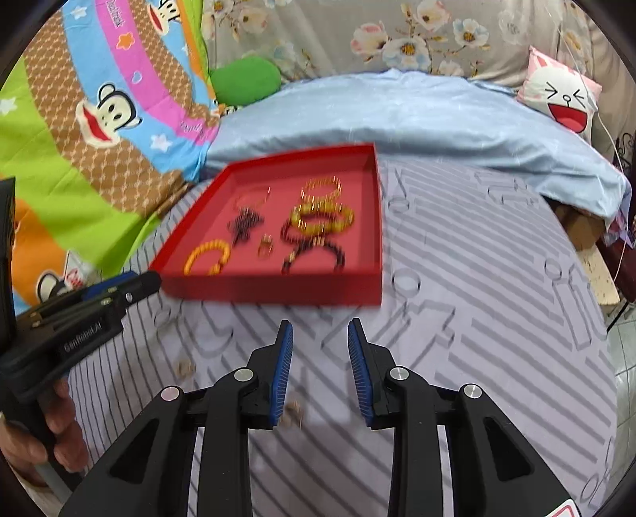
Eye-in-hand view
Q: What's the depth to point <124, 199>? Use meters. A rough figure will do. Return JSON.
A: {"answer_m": 0.39}
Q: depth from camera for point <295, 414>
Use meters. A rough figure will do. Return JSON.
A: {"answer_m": 0.15}
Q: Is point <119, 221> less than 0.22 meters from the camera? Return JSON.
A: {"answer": false}
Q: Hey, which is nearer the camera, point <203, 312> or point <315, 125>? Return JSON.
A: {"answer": "point <203, 312>"}
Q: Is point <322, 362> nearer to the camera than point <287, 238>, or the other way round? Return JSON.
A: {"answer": "point <322, 362>"}
